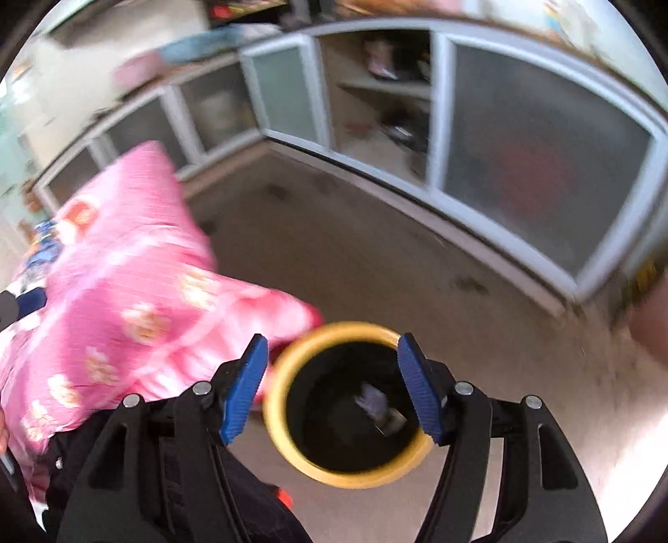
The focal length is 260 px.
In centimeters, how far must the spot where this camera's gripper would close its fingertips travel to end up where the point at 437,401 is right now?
6.9

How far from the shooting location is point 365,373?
49.7 centimetres

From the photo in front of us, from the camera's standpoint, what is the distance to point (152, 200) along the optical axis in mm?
325

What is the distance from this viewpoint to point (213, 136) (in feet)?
4.100

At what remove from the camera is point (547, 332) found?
58.9cm

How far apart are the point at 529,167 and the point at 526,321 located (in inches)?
18.27

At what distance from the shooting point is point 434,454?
1.549 feet

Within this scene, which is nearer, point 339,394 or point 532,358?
point 339,394

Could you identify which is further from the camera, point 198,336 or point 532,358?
point 532,358

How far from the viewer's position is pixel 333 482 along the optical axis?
276 millimetres

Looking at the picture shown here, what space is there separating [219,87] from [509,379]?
6.015 feet

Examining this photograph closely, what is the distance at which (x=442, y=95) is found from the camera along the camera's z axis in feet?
1.684

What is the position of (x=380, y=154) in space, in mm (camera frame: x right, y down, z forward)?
(204, -505, 1023)

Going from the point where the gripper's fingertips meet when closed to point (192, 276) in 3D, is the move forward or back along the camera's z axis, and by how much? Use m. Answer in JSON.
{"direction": "forward", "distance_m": 0.121}

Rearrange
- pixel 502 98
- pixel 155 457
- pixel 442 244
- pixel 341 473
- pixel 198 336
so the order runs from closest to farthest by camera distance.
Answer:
1. pixel 155 457
2. pixel 198 336
3. pixel 341 473
4. pixel 502 98
5. pixel 442 244

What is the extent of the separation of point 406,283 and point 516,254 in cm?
36.6

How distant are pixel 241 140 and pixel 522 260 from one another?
61.33 inches

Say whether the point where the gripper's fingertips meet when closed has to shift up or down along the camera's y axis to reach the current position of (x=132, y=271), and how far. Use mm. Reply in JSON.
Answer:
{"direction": "up", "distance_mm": 36}

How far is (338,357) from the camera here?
46.8 centimetres

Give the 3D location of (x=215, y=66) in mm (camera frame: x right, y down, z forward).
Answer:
(-646, -1116, 952)

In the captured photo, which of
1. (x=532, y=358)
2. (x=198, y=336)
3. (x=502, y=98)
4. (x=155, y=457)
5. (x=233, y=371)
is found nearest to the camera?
(x=155, y=457)

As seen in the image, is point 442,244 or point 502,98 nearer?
point 502,98

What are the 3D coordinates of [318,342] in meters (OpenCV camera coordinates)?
(-0.026, 0.121, 0.426)

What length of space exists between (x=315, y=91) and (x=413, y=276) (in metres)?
0.814

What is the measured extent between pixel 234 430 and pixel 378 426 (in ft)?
1.513

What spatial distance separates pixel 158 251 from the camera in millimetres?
243

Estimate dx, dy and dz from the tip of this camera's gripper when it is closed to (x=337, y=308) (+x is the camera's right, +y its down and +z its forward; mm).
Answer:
(9, 77, 640)
